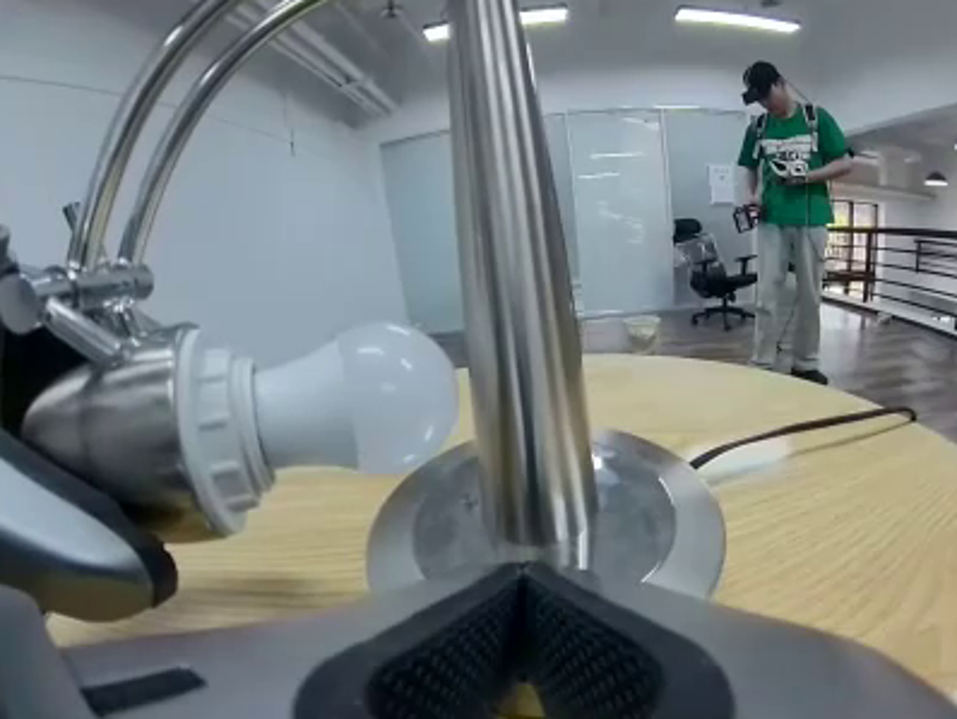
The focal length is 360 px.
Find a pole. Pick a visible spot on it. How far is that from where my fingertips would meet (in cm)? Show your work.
Where the fingertips would meet: at (496, 557), depth ≈ 10.7 cm
Pole: at (520, 313), depth ≈ 11.0 cm
Forward = object depth − fingertip depth = 11.0 − 10.7 = 0.3 cm
Right of the fingertips ≈ 0.8 cm
Down from the fingertips ≈ -7.6 cm
Straight-line distance = √(forward² + right² + down²) = √(0.3² + 0.8² + (-7.6)²) = 7.6 cm
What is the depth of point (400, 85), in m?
3.523
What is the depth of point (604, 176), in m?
3.805
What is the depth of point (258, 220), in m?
2.339
